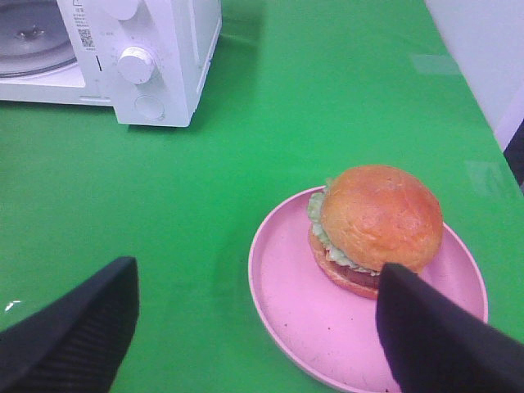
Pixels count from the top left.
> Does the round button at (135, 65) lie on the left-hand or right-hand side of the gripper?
Left for the round button at (135, 65).
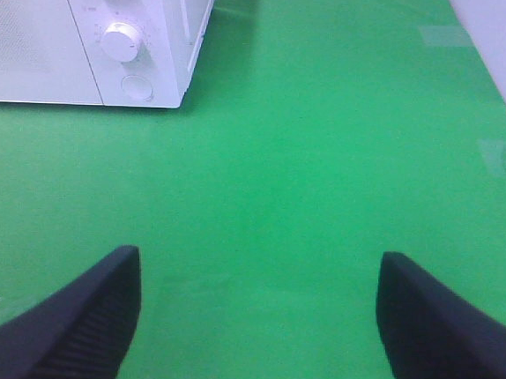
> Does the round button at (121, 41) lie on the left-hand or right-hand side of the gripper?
Left for the round button at (121, 41).
